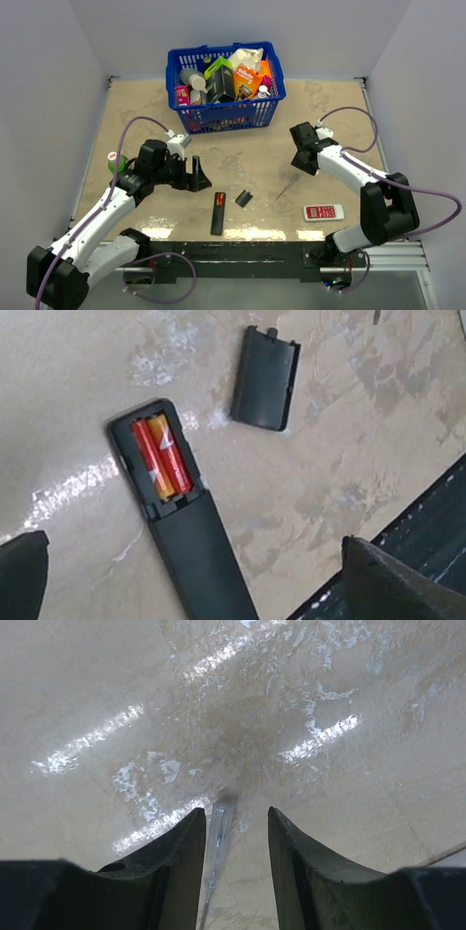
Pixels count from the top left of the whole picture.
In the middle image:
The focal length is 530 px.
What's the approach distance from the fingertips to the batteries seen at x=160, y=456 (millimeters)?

around 101 millimeters

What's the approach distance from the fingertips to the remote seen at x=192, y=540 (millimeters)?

around 76 millimeters

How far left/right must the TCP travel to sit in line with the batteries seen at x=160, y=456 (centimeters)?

2.2 centimeters to the left

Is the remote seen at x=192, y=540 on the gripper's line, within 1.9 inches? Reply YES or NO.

NO

